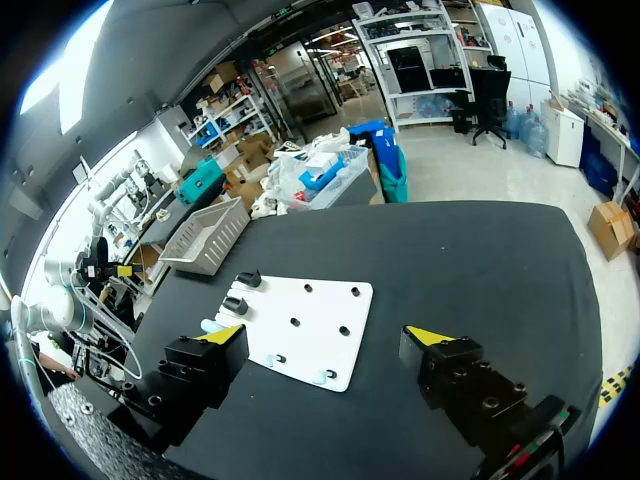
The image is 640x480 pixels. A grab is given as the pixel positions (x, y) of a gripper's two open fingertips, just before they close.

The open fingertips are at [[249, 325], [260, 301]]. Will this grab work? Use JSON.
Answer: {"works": false, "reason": "slips"}

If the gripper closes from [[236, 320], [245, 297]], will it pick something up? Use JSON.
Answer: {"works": true}

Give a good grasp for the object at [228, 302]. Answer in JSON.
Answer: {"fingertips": [[234, 319], [245, 297]]}

